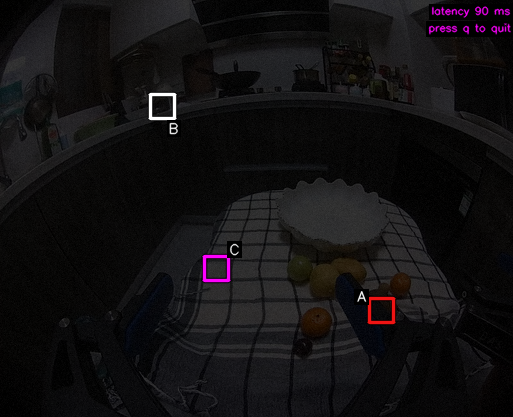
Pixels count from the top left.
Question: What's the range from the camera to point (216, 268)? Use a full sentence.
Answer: From where the picture was taken, point (216, 268) is about 40.6 centimeters away.

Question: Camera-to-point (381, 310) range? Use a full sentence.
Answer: Point (381, 310) has a depth from the camera of 6.7 centimeters.

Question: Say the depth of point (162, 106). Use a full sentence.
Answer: The range from the camera to point (162, 106) is 124.8 centimeters.

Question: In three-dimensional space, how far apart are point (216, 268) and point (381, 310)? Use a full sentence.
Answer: Going straight from point (216, 268) to point (381, 310) covers 37.1 centimeters.

